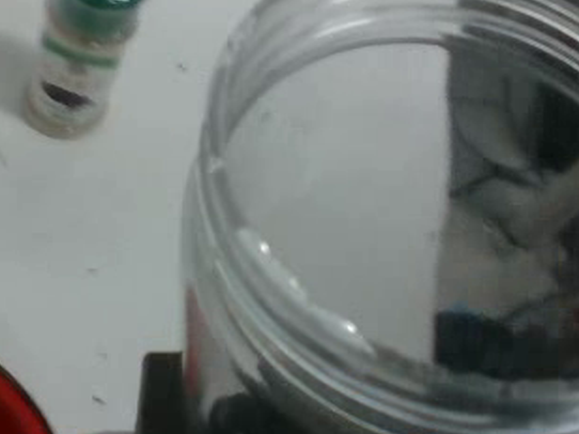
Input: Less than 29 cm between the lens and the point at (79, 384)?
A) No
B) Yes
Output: A) No
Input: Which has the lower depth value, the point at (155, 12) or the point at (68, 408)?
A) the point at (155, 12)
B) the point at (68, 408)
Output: B) the point at (68, 408)
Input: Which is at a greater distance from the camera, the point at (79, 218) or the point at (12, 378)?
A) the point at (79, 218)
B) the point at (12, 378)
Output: A) the point at (79, 218)
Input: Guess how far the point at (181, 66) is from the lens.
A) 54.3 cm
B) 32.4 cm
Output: A) 54.3 cm
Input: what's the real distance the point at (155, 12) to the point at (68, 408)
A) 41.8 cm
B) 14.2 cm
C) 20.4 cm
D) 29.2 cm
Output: C) 20.4 cm
